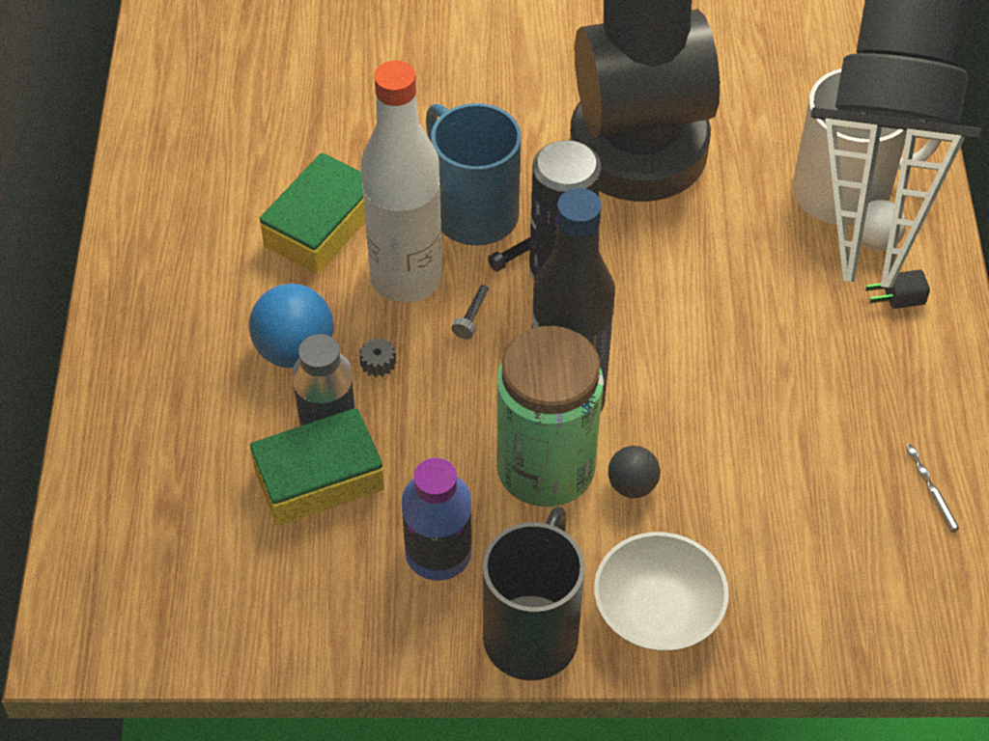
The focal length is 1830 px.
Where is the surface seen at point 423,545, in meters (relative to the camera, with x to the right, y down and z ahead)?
(-0.051, 0.126, 1.308)

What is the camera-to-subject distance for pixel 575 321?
131.4 cm

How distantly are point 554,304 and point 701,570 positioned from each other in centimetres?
22.3

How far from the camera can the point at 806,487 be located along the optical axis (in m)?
1.394

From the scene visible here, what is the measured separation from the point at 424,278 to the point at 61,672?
424 mm

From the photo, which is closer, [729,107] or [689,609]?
[689,609]

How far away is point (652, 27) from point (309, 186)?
0.313 meters

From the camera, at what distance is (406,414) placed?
1.433 m

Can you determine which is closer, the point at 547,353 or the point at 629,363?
the point at 547,353

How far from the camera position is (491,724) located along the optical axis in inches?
80.37

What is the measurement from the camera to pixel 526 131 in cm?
161.1

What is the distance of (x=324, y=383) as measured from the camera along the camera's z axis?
4.469ft

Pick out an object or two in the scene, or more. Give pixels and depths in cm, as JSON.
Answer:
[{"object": "sponge", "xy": [317, 466], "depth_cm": 136.0}, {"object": "bolt", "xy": [466, 322], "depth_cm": 146.3}]

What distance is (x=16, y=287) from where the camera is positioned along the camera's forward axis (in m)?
1.578

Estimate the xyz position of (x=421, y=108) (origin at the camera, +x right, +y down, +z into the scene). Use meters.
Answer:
(-0.065, -0.234, 1.627)

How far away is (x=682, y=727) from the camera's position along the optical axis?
6.694 ft

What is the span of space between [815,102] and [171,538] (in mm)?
636

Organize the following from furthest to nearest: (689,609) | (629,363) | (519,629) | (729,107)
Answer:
(729,107) → (629,363) → (689,609) → (519,629)
